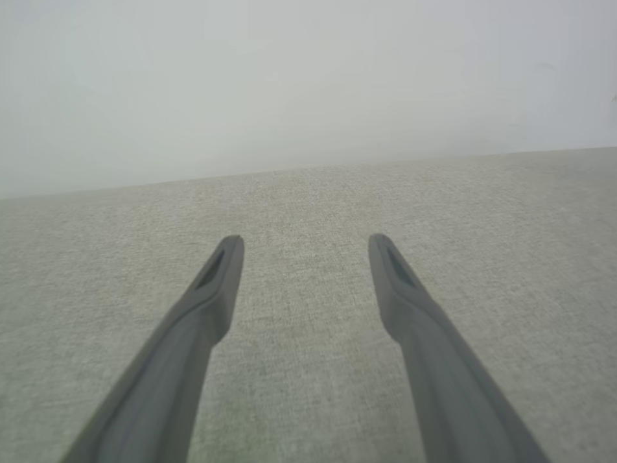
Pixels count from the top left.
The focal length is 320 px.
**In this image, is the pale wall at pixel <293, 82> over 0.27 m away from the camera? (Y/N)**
Y

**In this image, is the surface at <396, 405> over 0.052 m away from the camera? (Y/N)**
Y

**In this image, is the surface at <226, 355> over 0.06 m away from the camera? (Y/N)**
Y

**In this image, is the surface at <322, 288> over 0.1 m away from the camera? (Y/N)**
Y

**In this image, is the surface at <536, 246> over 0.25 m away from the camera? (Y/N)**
N

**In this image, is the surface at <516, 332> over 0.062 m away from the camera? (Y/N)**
Y

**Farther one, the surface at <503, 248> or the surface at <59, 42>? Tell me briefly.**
Farther: the surface at <59, 42>

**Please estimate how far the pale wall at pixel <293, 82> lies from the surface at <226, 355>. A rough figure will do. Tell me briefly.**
Around 0.40 m, point to point.

